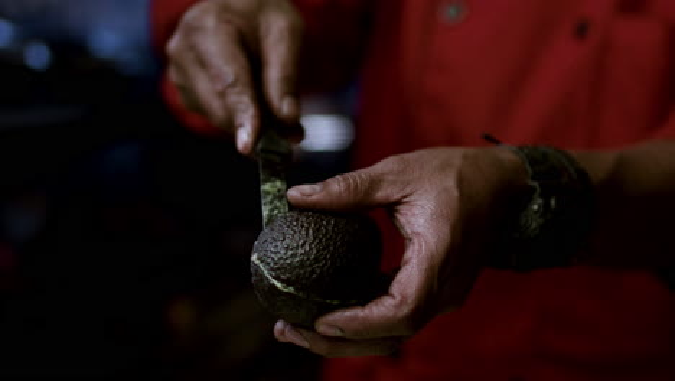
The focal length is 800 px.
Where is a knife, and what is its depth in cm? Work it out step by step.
Position in the image: (273, 173)
Edges: (267, 225), (273, 130)
Size in the image = √((273 − 267)² + (225 − 130)²) = 95 px
True size ≈ 5.8 cm
Distance = focal length × true size ÷ size in the image = 800 × 5.8 ÷ 95 = 48.8 cm
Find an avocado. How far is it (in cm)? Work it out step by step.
Position in the image: (316, 264)
Edges: (253, 280), (381, 247)
Size in the image = √((381 − 253)² + (280 − 247)²) = 132 px
True size ≈ 6.9 cm
Distance = focal length × true size ÷ size in the image = 800 × 6.9 ÷ 132 = 41.8 cm
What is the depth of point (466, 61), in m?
0.60
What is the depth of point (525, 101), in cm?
59.1
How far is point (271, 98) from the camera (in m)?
0.52
